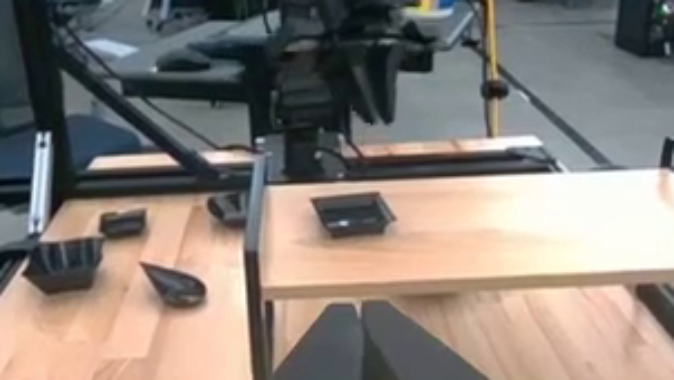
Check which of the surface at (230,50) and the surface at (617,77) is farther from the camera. The surface at (617,77)
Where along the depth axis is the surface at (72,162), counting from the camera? 1.05 metres
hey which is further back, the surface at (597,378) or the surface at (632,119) The surface at (632,119)
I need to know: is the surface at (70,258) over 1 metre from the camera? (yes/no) No
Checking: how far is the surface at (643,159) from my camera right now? 3.23 metres
